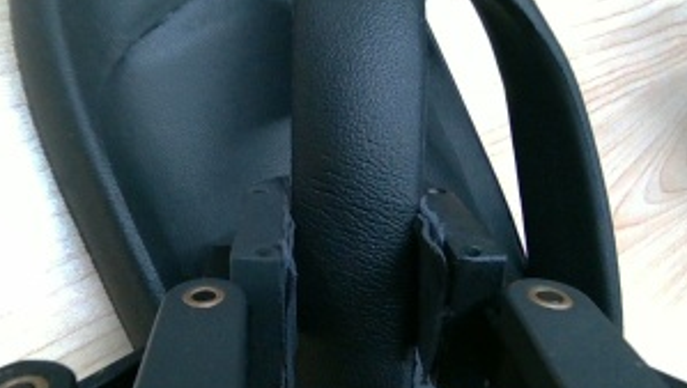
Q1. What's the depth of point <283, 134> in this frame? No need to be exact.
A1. 12 centimetres or so.

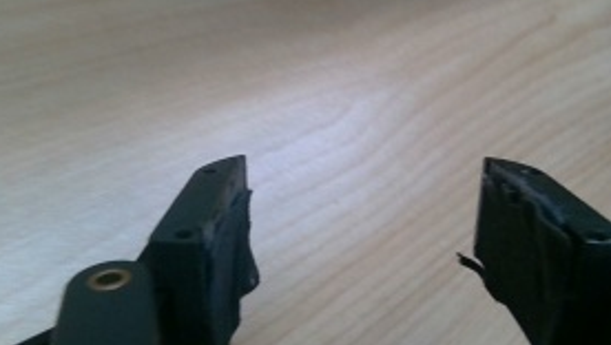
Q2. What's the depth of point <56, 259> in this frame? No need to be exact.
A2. 13 centimetres or so.

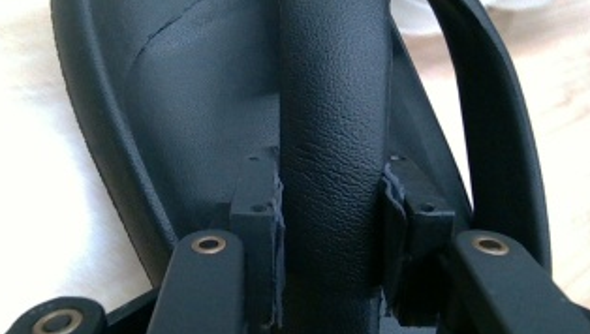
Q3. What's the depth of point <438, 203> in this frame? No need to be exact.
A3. 8 centimetres or so.

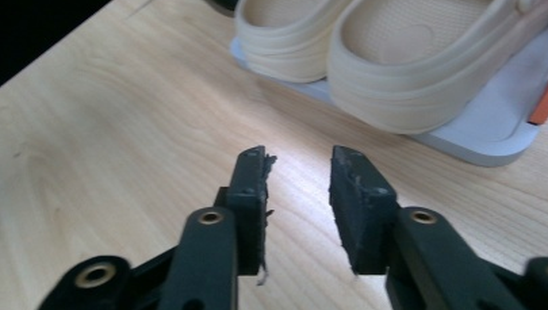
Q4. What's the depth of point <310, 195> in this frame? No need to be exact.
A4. 19 centimetres or so.

